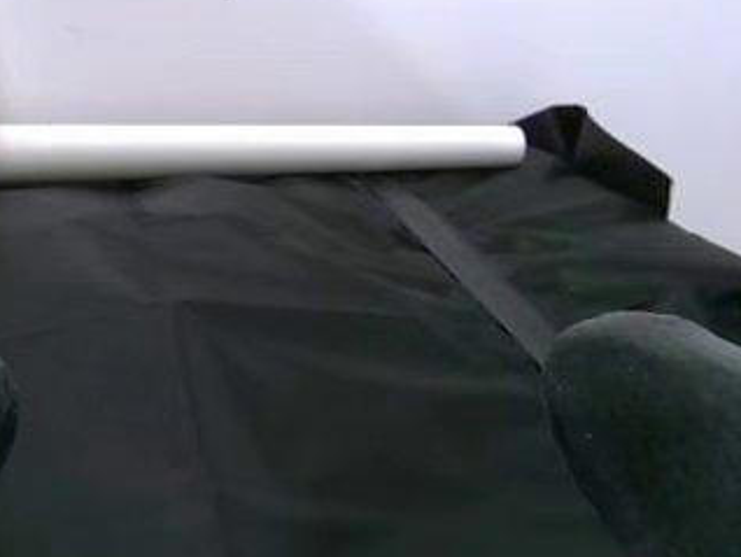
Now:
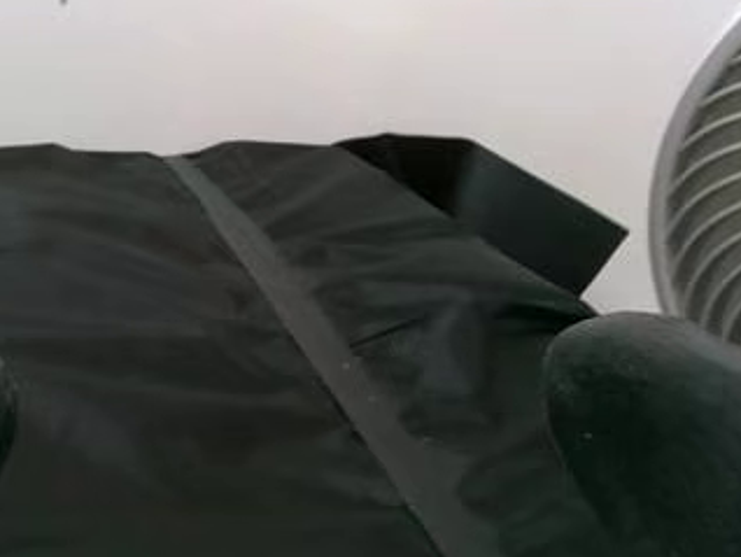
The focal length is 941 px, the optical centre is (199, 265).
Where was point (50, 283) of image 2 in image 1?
[241, 267]
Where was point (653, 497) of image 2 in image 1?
on the gripper
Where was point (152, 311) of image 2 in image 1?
[351, 295]
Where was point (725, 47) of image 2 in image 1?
out of view
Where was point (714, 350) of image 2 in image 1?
on the gripper
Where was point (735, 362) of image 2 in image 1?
on the gripper
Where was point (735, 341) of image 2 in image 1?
out of view
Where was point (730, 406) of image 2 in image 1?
on the gripper
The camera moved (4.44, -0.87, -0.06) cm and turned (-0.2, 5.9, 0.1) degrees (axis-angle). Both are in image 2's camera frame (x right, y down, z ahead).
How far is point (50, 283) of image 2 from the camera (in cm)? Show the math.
In image 1: (241, 267)
Lens distortion: small
Without the rotation = (241, 267) rotated by (0.2, -5.9, -0.1) degrees = (144, 264)
Disparity in x = 144 - 50 = 94 px
Pixels from centre = 144 - 199 = -55 px
Depth = (focal length * move right - pixels from centre * move ahead) / disparity = (941 * 4.44 - (-55) * (-0.06)) / 94 = (4178.04 - 3.3) / 94 = 4174.74 / 94 = 44.4 cm
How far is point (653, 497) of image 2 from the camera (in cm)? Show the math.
In image 1: it moves with the camera, so can't triangulate
Depth by eye ≈ 8.2 cm
